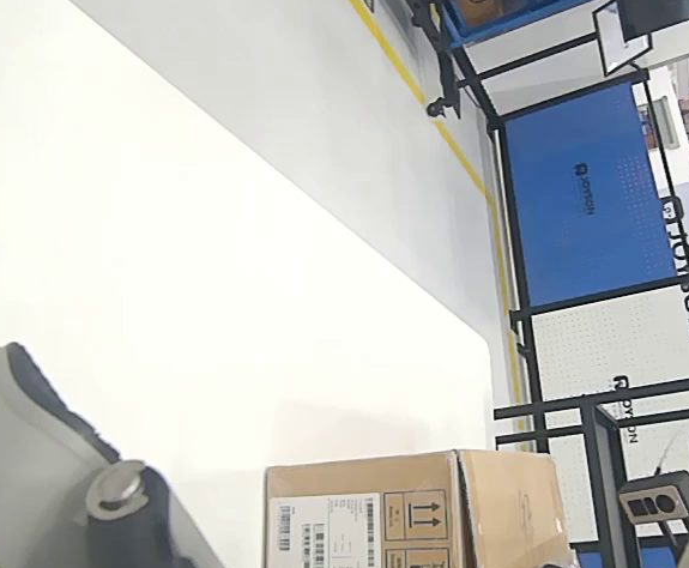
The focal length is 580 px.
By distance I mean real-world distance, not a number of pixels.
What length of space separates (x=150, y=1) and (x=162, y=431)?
4.613ft

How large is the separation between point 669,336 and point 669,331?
0.094 feet

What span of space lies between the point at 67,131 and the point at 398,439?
44.8 cm

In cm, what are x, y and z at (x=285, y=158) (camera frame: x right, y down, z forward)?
(-17.3, -37.8, 183.1)

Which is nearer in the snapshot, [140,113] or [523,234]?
[140,113]

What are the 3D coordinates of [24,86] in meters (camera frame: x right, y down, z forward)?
(-0.180, -0.112, 0.364)

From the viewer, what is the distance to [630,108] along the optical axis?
3.61m

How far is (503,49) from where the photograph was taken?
358.5 centimetres

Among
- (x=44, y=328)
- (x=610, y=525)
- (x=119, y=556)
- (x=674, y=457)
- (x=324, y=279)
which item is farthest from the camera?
(x=674, y=457)

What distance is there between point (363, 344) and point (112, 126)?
1.076 feet

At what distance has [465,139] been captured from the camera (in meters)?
3.50

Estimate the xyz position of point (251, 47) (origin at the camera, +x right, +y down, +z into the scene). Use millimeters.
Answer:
(-271, -701, 1817)

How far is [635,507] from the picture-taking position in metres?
0.48

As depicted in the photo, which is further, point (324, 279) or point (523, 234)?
point (523, 234)

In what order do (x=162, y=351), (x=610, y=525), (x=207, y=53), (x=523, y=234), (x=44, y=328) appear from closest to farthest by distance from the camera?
(x=44, y=328), (x=162, y=351), (x=610, y=525), (x=207, y=53), (x=523, y=234)

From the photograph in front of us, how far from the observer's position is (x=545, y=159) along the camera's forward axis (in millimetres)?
3803

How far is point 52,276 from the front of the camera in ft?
1.16

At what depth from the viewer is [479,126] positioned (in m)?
3.86

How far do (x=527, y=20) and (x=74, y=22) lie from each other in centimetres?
346.5

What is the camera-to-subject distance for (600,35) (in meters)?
3.04

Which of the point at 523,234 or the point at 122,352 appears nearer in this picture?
the point at 122,352

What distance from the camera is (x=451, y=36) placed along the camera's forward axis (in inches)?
130.30

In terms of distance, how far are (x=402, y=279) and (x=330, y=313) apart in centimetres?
18.8
